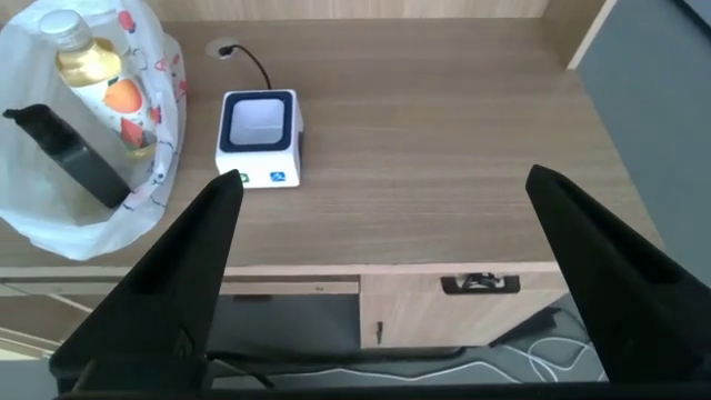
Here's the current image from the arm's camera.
Depth reading at the spot at [208, 59] (mm)? Format: JSON
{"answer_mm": 605}
The spot at [230, 50] from the spot at [253, 187], distance (mm)? Format: JSON
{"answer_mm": 297}
Can you tell if the spot at [253, 187] is closer to the camera than the spot at [230, 50]? Format: JSON
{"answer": true}
I'd like to know the distance between the spot at [318, 69] and the spot at [403, 86]. In mm, please. Format: JSON
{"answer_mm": 141}
Let me know the depth of the spot at [299, 340]. In mm, please. Format: JSON
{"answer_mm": 1009}
Find the distance between the spot at [403, 86] and the camera. In mm, please. Format: JSON
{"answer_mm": 575}
what is distance of the spot at [423, 301] to the camera
In mm, please. Format: JSON
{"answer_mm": 592}
Depth reading at the spot at [318, 69] (mm)? Format: JSON
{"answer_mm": 586}
